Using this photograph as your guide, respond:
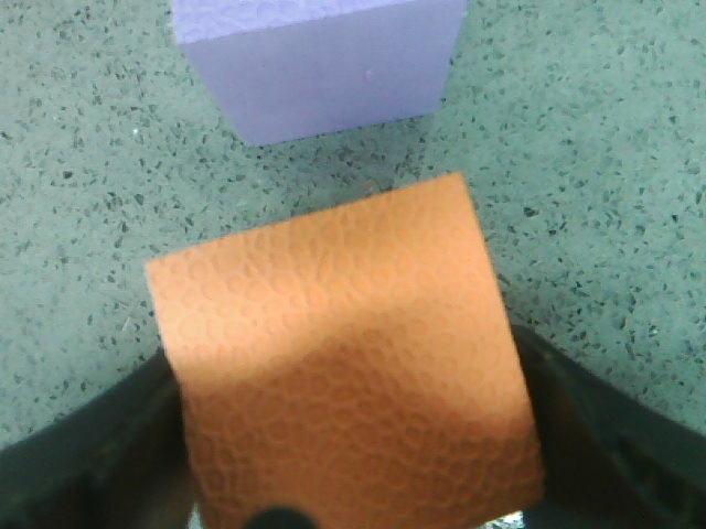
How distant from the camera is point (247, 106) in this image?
14.0cm

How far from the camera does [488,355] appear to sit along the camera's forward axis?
0.091 meters

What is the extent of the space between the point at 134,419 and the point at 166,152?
0.108 meters

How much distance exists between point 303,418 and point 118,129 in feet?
0.402

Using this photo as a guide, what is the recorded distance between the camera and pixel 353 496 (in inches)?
3.38

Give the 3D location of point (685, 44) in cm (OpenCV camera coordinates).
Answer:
(10.1, -6.0, 16.6)

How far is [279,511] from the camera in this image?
80 mm

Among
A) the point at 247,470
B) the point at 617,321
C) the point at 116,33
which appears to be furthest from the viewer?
the point at 116,33

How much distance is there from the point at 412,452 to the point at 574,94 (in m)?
0.124

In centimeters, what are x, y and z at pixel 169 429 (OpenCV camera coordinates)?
(-2.8, 2.9, 8.4)

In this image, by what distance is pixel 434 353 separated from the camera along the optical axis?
90 millimetres

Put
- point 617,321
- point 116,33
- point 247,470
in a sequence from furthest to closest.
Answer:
point 116,33 > point 617,321 > point 247,470

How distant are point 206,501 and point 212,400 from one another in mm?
15

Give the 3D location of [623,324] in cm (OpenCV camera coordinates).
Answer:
(7.5, 2.3, 15.1)

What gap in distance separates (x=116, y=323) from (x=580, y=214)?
0.138 metres

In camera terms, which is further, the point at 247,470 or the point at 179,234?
the point at 179,234

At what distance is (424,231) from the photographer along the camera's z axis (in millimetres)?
95

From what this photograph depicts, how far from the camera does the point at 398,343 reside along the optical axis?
0.090 metres

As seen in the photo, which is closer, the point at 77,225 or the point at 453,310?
the point at 453,310

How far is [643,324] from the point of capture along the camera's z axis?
0.151 metres

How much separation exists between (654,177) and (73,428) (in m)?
0.157

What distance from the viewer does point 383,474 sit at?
0.284 feet

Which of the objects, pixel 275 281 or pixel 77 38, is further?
pixel 77 38
